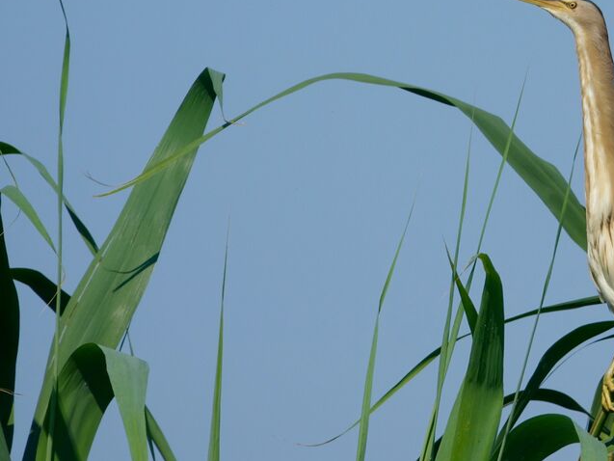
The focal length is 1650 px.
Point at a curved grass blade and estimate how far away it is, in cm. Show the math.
Location: (483, 123)
Edges: (99, 195), (558, 171)
Size in the image = √((558 − 99)² + (195 − 171)²) = 460 px
Physical size ≈ 39.0 cm
Depth = focal length × physical size ÷ size in the image = 1650 × 39.0 ÷ 460 = 139.9 cm
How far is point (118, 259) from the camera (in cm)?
121.6
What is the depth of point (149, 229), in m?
1.230
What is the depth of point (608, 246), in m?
1.808
